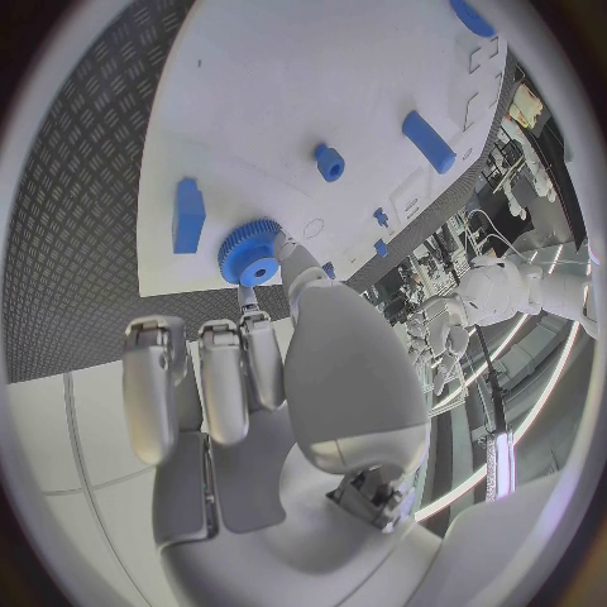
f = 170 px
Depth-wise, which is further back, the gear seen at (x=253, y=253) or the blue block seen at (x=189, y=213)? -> gear
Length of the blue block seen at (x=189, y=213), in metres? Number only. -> 0.033
